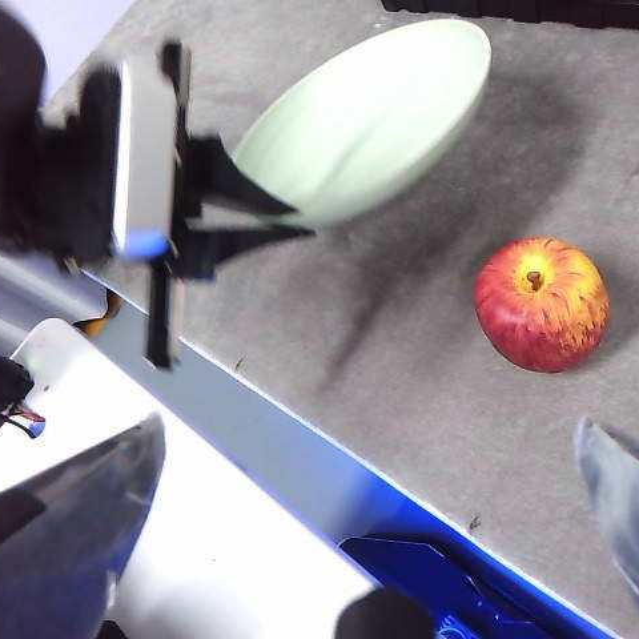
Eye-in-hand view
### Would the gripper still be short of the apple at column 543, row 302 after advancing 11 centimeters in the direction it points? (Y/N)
Y

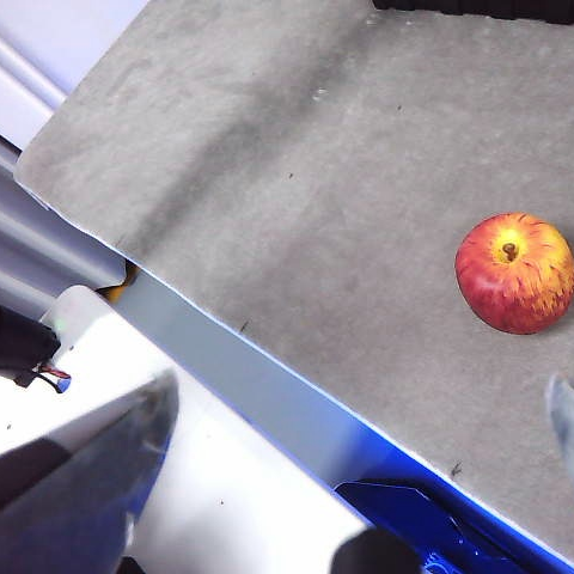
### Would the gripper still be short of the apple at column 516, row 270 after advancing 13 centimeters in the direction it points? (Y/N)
Y

